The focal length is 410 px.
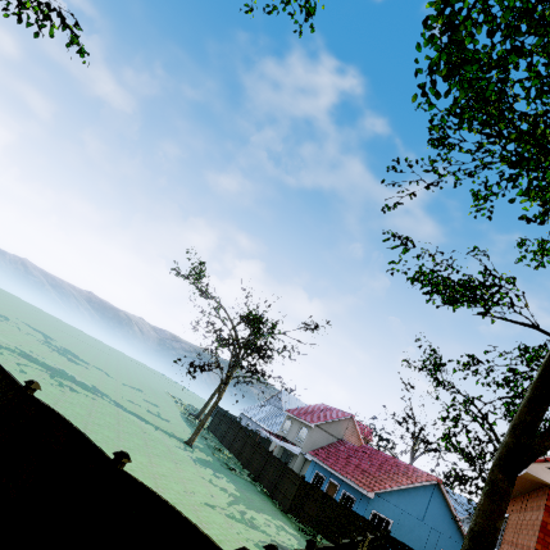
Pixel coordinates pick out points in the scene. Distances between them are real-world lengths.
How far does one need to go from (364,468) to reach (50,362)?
26.9m

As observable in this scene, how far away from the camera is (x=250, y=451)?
39.4 m

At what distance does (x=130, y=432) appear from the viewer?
86.7 ft

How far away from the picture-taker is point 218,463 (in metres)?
34.2

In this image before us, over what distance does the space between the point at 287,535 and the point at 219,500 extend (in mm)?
4441

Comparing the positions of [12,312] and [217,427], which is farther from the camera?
[12,312]

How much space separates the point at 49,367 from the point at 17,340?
25.8 ft

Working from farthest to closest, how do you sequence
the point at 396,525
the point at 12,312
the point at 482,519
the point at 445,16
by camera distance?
the point at 12,312
the point at 396,525
the point at 482,519
the point at 445,16

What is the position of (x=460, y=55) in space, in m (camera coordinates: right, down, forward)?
(3.72, -4.36, 7.45)

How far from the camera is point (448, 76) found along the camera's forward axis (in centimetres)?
811

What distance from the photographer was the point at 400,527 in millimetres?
30419

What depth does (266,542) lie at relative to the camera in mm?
19857

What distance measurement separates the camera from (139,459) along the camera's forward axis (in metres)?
21.6

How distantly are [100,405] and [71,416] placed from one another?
7.35m

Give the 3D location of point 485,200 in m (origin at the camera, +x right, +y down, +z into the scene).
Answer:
(5.92, -2.08, 10.70)

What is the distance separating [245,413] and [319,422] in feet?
87.5

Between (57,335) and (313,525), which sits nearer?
(313,525)

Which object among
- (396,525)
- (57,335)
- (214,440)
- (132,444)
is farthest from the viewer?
(57,335)

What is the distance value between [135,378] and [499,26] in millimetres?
67540

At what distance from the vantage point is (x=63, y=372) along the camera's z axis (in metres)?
34.5

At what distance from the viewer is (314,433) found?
1891 inches

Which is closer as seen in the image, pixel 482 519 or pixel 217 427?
pixel 482 519

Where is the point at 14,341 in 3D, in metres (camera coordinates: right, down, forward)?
(-20.74, 5.20, 36.80)
